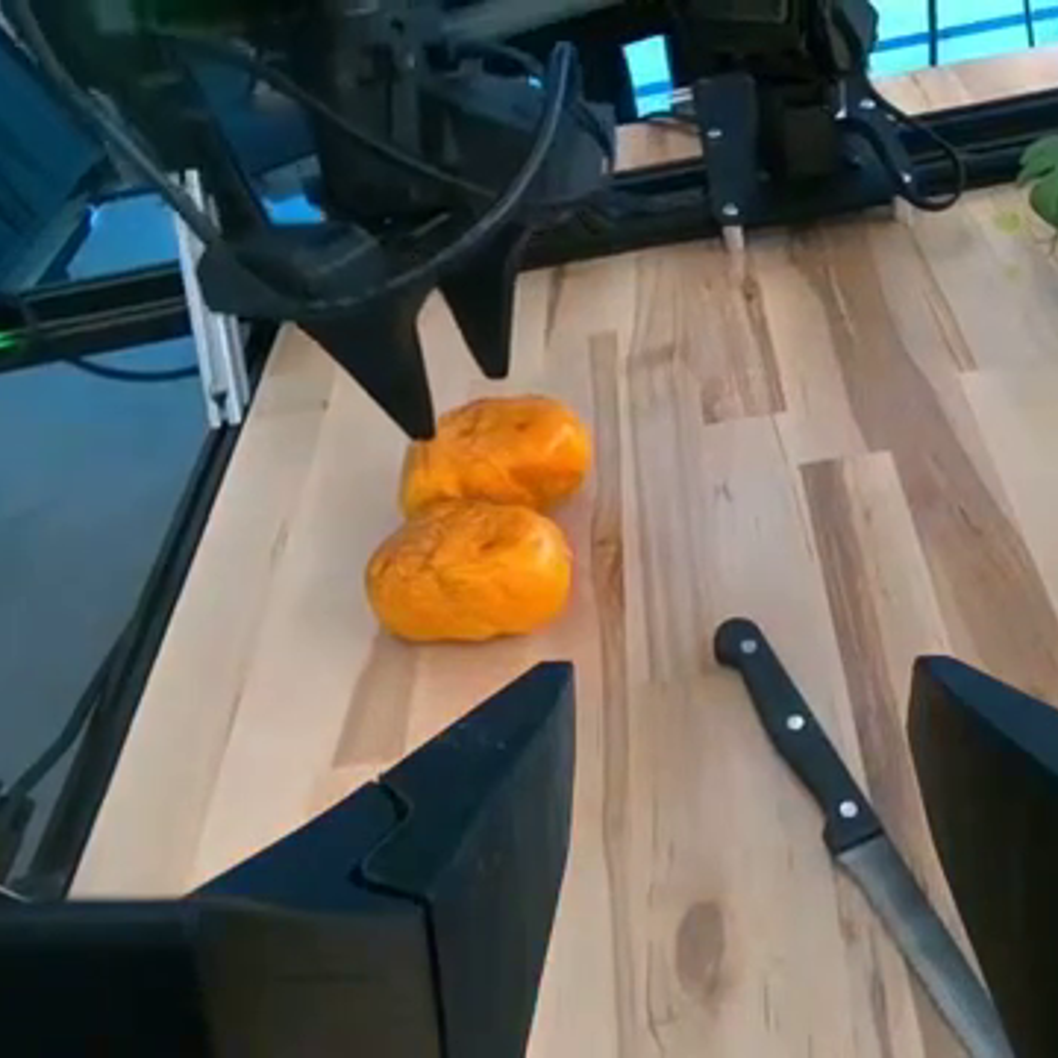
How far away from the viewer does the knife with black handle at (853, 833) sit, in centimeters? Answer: 32.7 cm
